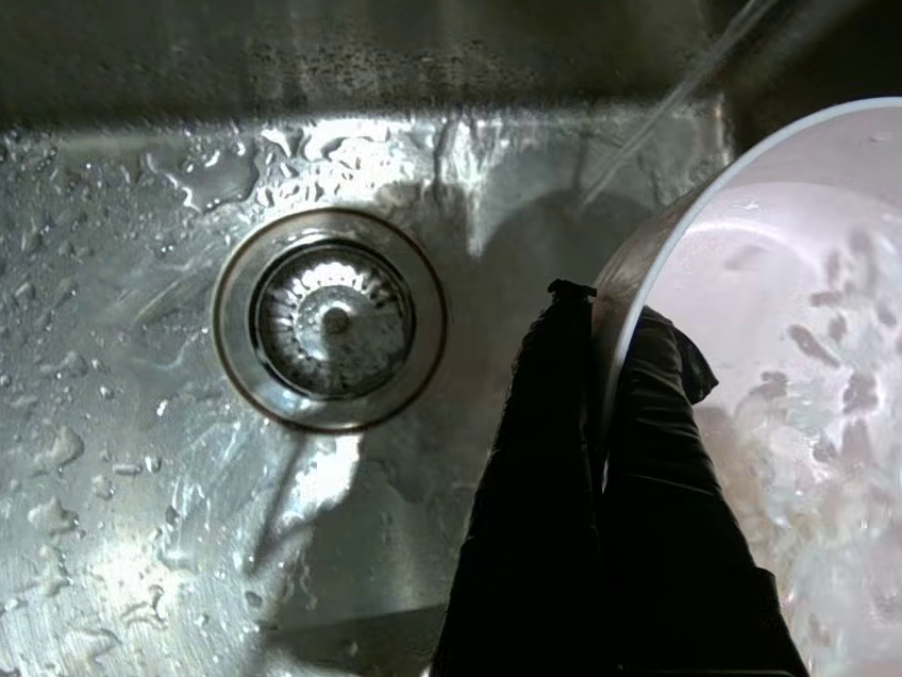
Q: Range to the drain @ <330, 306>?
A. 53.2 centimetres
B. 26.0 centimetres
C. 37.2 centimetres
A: C
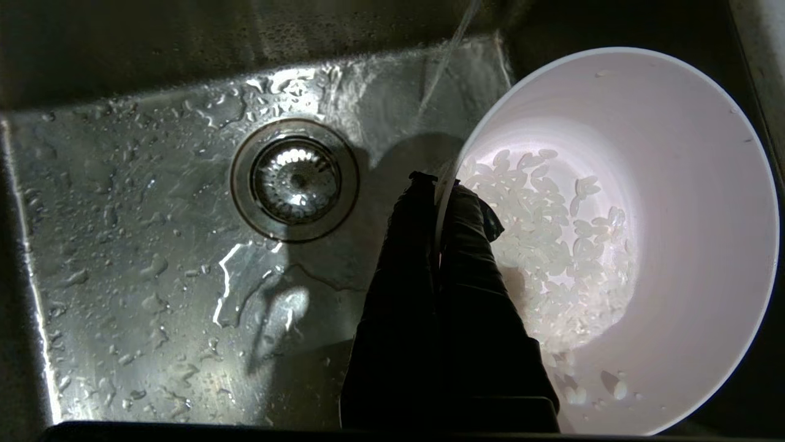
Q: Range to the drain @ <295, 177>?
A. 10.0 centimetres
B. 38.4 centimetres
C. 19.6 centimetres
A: B
